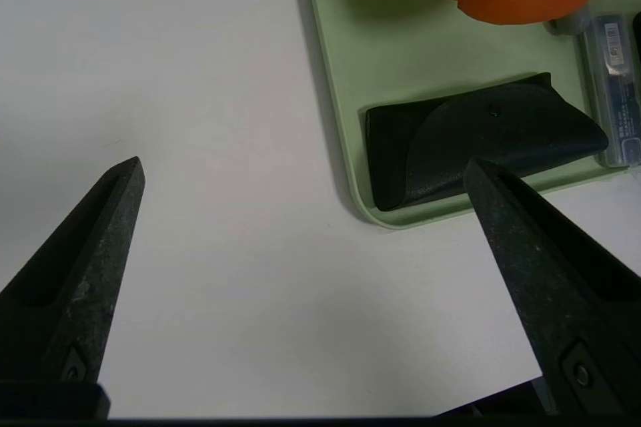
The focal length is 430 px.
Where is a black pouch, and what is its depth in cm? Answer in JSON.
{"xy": [476, 137], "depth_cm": 28.4}
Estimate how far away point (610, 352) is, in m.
0.069
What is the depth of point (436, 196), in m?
0.284
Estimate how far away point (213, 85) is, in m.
0.287
